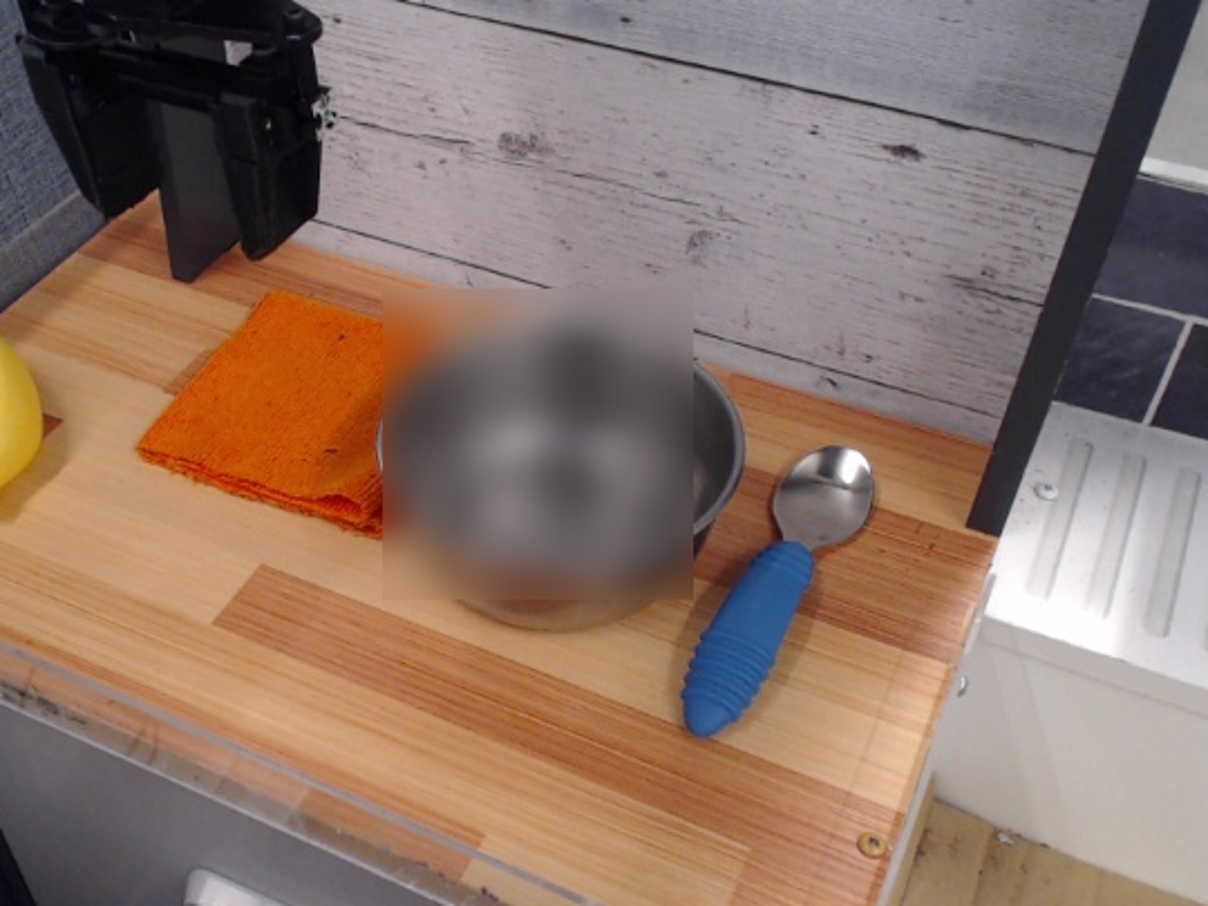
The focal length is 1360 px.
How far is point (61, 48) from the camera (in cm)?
37.2
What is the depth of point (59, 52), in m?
0.372
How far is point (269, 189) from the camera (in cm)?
35.8
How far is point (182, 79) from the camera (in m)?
0.359
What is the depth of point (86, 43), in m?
0.377
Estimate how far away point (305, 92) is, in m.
0.345
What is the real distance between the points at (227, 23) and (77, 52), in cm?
6.2
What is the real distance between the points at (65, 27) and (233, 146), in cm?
6.6
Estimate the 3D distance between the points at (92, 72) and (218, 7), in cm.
5.2
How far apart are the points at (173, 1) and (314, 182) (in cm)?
6.0
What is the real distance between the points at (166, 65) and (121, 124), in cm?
3.9
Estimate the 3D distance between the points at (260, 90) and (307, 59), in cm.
2.0
